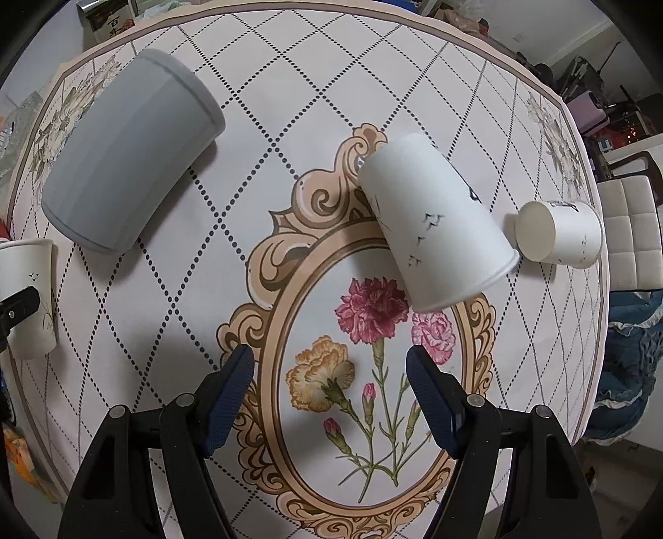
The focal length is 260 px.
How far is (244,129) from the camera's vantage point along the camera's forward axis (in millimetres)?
155

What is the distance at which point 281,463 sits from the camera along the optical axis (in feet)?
0.513

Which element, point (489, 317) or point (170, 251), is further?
point (489, 317)

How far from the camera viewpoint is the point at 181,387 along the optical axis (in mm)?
146

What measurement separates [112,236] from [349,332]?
6.18 inches

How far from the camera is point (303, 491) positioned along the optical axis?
0.158 metres

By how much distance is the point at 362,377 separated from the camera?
0.547 feet

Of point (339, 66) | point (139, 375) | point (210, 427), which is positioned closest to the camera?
point (210, 427)

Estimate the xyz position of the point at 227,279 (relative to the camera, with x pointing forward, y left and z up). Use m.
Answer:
(0.153, 0.065, 0.001)

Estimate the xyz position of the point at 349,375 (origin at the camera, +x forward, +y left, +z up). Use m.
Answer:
(0.165, -0.013, -0.064)

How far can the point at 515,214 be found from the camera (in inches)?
7.67

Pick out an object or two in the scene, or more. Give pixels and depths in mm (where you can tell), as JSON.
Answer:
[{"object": "small white cup", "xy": [559, 236]}, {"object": "larger white paper cup", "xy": [436, 223], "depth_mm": 114}]

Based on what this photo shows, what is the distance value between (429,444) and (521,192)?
26.1 centimetres

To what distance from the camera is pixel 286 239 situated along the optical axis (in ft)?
0.524

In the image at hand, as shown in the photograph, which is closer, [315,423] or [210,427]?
[210,427]

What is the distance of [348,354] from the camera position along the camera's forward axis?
165 mm

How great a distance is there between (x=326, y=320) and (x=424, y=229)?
0.084 meters

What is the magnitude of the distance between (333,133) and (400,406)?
8.25 inches
